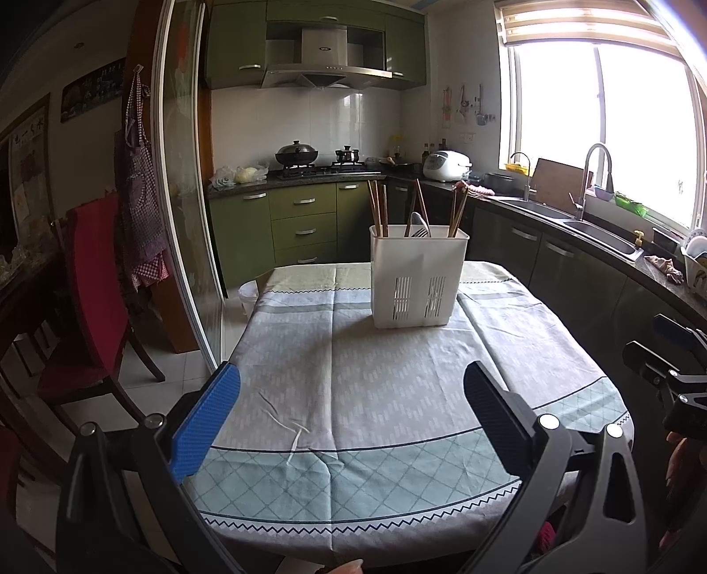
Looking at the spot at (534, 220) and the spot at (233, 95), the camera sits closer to the spot at (534, 220).
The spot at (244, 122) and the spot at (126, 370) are 2.00 m apart.
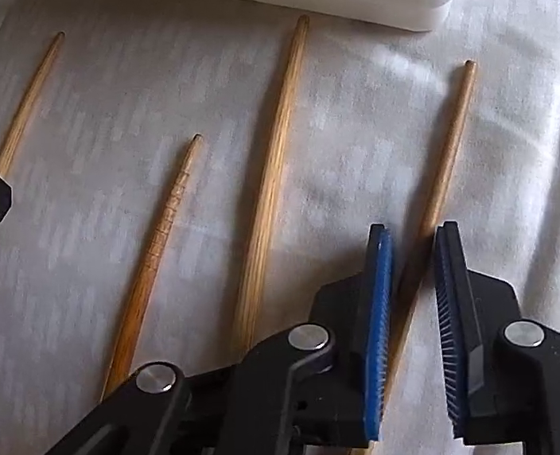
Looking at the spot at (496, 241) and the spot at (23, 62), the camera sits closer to the spot at (496, 241).
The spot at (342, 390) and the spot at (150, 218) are 0.10 m apart.
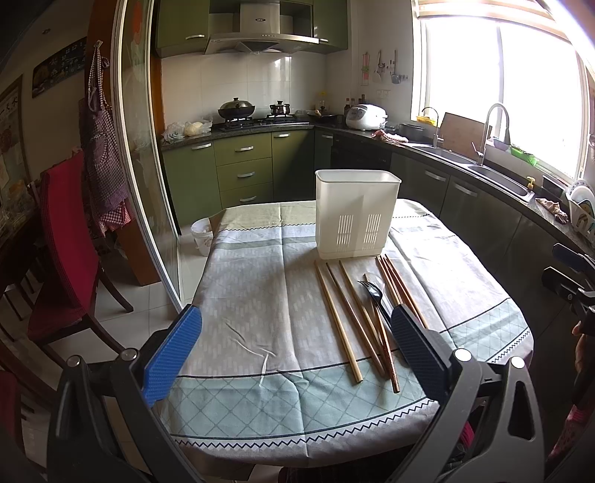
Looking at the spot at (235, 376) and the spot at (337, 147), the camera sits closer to the spot at (235, 376).
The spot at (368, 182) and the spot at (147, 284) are 1.56 m apart.
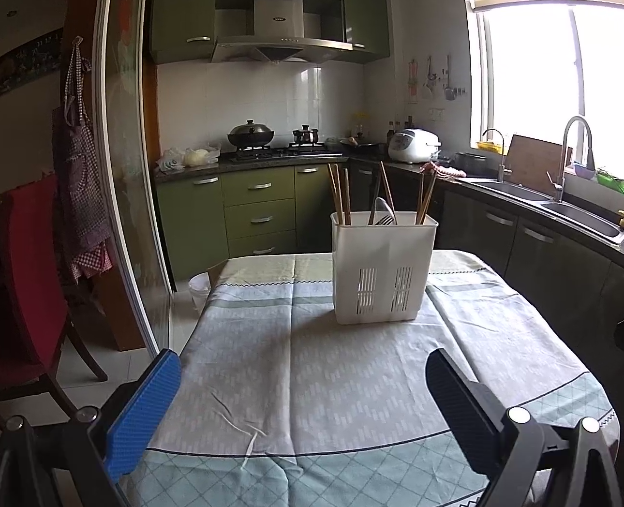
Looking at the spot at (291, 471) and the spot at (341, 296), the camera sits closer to the spot at (291, 471).
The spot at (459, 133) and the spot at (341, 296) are 1.77 m apart.
